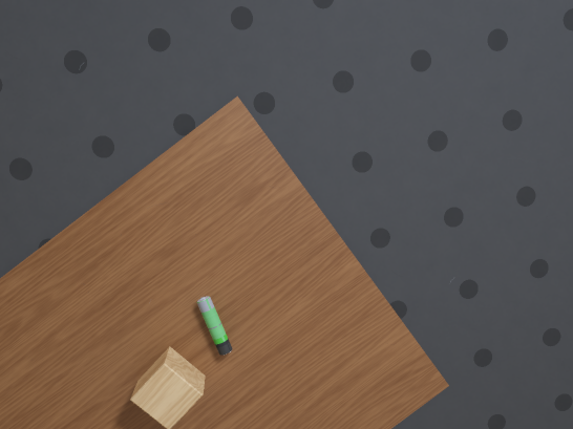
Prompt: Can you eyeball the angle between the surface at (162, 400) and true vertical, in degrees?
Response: 90

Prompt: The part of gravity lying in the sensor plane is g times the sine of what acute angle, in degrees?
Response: 8

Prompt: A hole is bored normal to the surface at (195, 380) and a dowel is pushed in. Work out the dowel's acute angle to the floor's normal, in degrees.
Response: 90

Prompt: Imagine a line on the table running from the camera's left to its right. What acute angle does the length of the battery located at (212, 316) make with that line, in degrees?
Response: 69

